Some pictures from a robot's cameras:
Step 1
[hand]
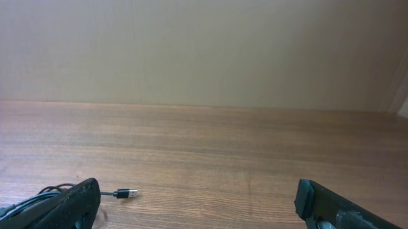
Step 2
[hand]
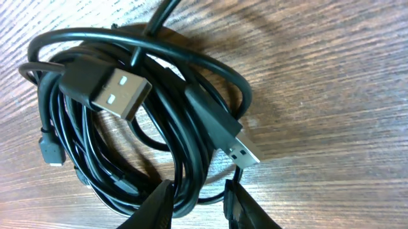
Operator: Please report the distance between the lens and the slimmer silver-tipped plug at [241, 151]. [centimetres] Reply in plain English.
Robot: 7.8 cm.
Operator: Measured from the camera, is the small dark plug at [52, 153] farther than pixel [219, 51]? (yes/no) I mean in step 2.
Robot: yes
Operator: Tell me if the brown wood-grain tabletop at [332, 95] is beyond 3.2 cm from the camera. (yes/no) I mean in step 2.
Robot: yes
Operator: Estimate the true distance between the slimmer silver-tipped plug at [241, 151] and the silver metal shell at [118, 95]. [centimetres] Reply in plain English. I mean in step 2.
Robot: The distance is about 4.8 cm.
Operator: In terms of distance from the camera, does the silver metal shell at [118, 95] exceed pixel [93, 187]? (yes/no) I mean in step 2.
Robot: no
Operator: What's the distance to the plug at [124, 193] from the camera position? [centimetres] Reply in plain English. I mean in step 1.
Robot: That's 31.5 cm.
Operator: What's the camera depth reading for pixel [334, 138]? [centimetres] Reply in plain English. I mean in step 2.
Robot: It's about 8.3 cm away.
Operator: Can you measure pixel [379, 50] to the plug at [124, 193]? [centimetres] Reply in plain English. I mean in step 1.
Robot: Somewhere around 68.5 cm.
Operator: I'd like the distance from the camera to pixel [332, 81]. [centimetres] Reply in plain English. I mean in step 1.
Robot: Roughly 57.8 cm.
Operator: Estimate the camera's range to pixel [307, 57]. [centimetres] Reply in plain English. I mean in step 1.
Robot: That's 55.3 cm.
